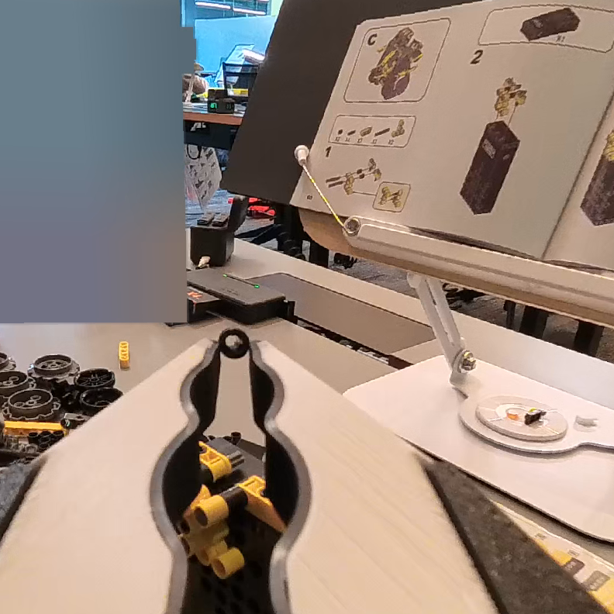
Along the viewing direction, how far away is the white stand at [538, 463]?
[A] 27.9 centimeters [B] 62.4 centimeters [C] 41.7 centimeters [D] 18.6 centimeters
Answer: C
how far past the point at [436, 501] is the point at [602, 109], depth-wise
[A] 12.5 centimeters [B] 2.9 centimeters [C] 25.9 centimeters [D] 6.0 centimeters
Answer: C
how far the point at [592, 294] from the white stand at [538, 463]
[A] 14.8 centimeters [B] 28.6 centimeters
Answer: A
